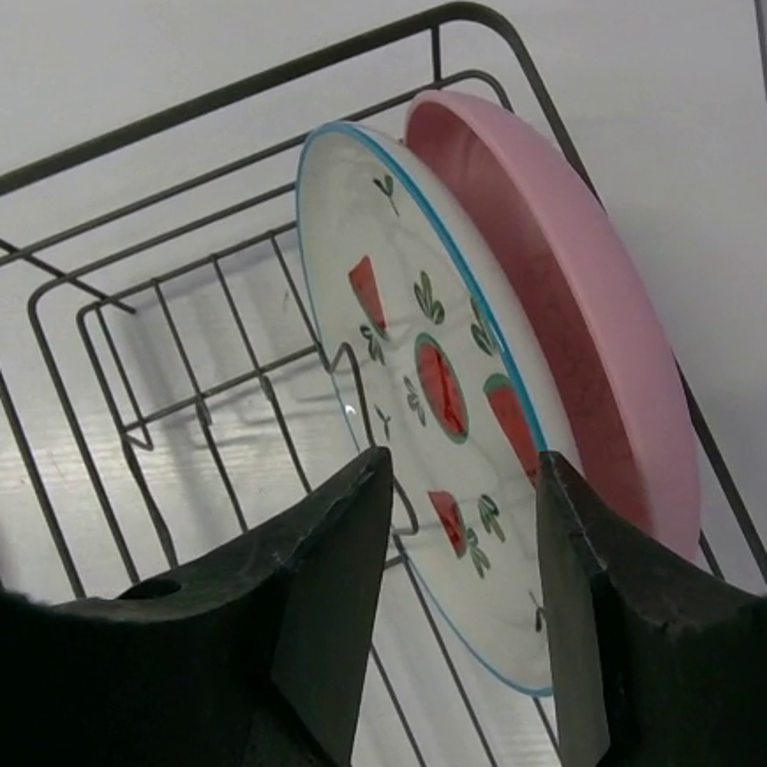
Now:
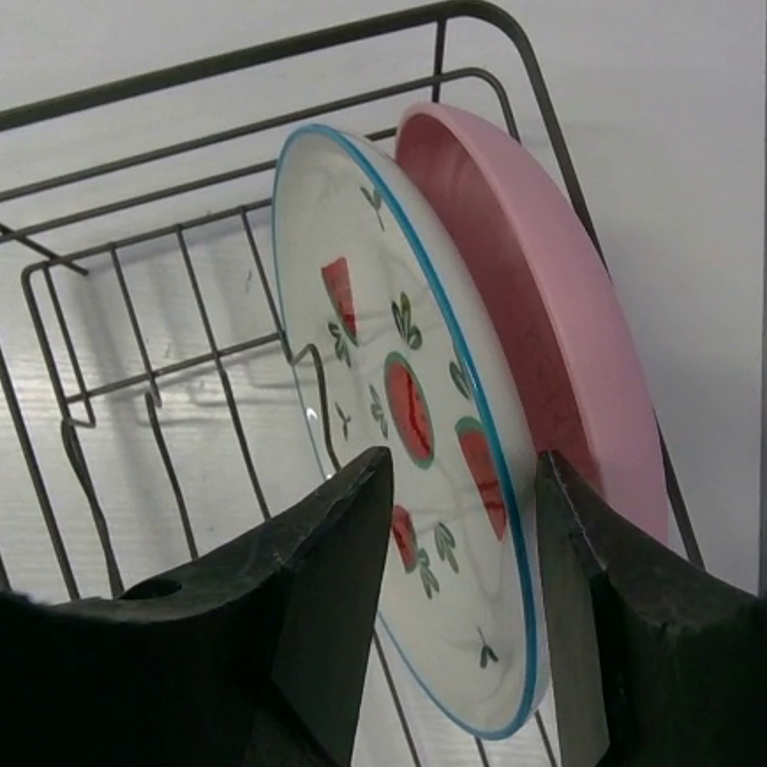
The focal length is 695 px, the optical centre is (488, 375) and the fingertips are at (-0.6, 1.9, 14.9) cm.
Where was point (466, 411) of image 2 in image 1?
[493, 369]
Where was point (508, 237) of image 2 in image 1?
[522, 209]
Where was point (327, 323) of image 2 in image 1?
[358, 326]
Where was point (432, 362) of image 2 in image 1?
[457, 332]
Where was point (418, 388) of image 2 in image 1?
[447, 363]
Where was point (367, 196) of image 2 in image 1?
[380, 187]
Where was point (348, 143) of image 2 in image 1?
[358, 132]
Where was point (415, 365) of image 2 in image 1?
[441, 341]
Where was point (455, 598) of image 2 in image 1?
[505, 568]
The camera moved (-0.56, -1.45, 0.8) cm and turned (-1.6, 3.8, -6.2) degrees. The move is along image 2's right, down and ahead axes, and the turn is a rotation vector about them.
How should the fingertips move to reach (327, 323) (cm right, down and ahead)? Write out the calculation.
Same point in image 1: (358, 326)
Lens distortion: small
With the camera's turn undone = (358, 326) rotated by (1.6, -3.8, 6.2) degrees = (317, 289)
Parallax in y = 289 - 323 = -34 px
Pixels from centre = 289 - 375 = -86 px
Depth = (focal length · move down - pixels from centre · move ahead) / parallax = (695 · (-1.45) - (-86) · 0.8) / (-34) = (-1007.75 - (-68.8)) / (-34) = -938.95 / (-34) = 27.6 cm
Right of the camera = (x - centre x) · depth / focal length = (327 - 488) · 27.6 / 695 = -6.4 cm
Down from the camera = (y - centre y) · depth / focal length = (323 - 375) · 27.6 / 695 = -2.1 cm
Offset = (right, down, depth) - fingertips = (-6.4, -2.1, 27.6) - (-0.6, 1.9, 14.9) = (-5.8, -4.0, 12.7) cm
Between the fingers? no
